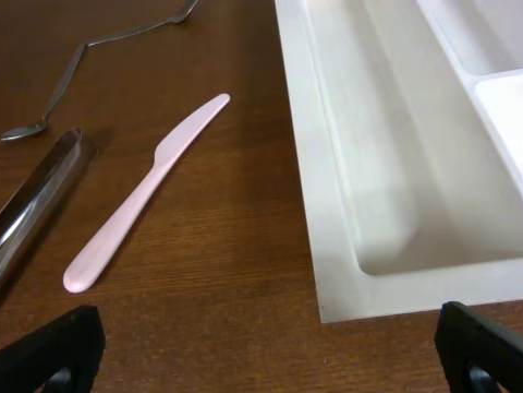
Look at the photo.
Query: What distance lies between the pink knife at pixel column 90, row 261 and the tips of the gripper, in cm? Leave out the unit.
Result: 16.6
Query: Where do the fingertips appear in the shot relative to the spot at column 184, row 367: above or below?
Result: above
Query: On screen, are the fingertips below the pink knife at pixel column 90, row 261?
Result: yes
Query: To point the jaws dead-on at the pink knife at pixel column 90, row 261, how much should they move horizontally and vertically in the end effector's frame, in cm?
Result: 11.2 left, 5.9 down
